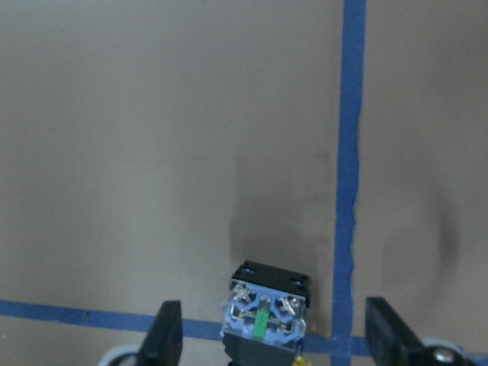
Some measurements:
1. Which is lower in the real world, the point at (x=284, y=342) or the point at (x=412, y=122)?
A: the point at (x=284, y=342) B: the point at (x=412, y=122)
B
